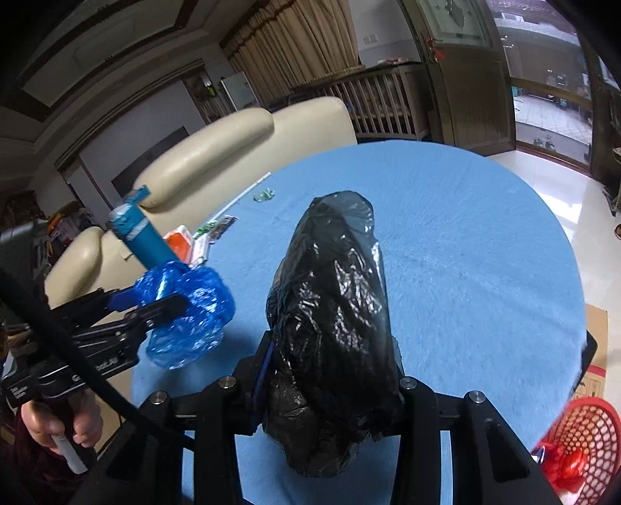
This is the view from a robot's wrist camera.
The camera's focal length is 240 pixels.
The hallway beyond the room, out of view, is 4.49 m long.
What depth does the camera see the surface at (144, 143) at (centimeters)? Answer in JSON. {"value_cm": 275.8}
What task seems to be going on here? Handling plastic bags with grippers
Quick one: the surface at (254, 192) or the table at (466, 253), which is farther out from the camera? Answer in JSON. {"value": "surface at (254, 192)"}
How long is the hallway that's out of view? The hallway is 4.49 m long.
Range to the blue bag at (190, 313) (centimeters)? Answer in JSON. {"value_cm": 15.1}
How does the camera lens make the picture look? Wide-angle, with curved fisheye distortion
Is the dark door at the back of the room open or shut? The door is open.
